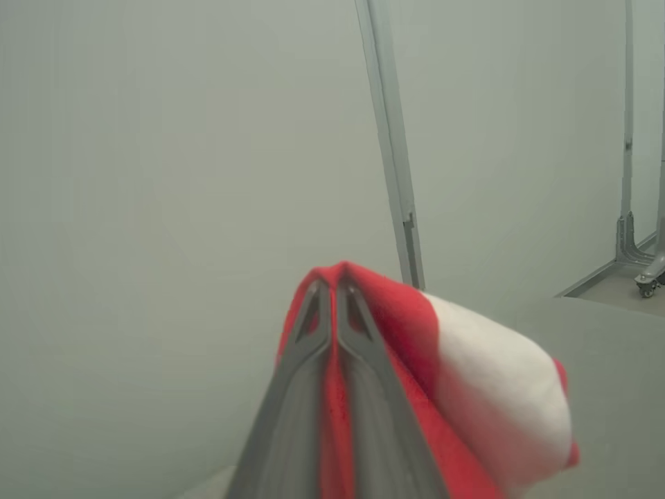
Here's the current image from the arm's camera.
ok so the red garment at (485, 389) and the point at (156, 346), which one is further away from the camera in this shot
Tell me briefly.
The point at (156, 346) is further away.
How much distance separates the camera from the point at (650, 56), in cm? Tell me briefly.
Depth: 99.2 cm.
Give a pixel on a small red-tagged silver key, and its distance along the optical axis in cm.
I don't see a small red-tagged silver key.
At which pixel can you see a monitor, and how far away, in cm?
I can't spot any monitor.
